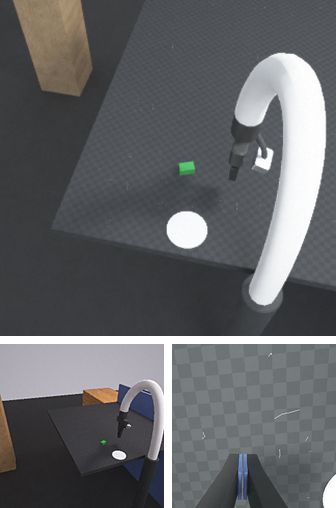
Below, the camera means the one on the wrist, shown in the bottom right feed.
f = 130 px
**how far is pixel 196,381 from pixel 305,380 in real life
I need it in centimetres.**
roughly 10.8 centimetres

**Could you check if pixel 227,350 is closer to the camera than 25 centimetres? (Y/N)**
Y

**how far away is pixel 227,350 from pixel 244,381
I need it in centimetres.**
roughly 3.2 centimetres

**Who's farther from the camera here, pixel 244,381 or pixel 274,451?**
pixel 274,451

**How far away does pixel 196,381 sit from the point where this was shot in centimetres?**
roughly 13.0 centimetres

